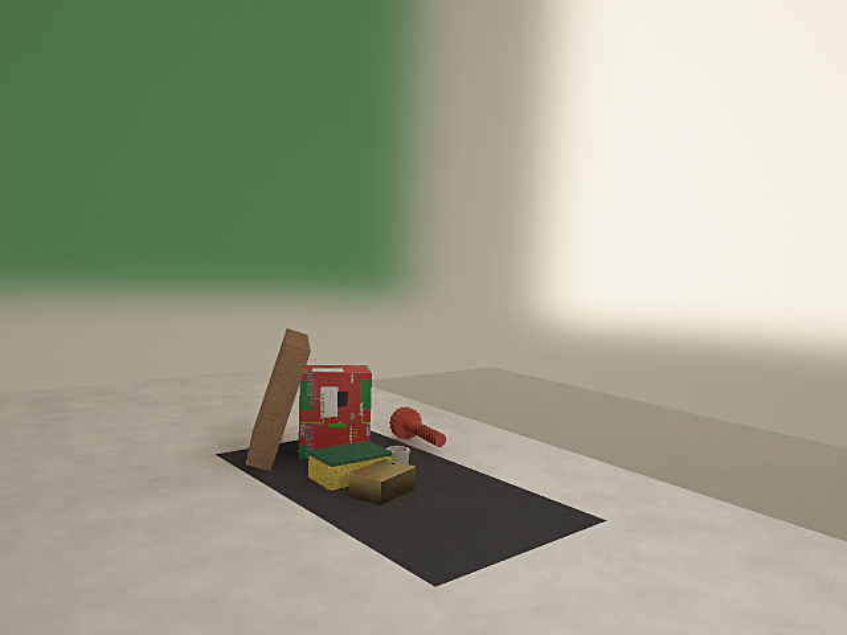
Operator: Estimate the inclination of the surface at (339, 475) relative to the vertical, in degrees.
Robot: 0
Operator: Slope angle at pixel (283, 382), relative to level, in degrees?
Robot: 90
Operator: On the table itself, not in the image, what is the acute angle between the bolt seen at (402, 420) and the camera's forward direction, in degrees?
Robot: 30
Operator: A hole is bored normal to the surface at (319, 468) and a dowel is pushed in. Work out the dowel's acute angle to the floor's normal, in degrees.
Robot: 89
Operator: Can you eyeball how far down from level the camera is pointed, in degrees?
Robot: 6
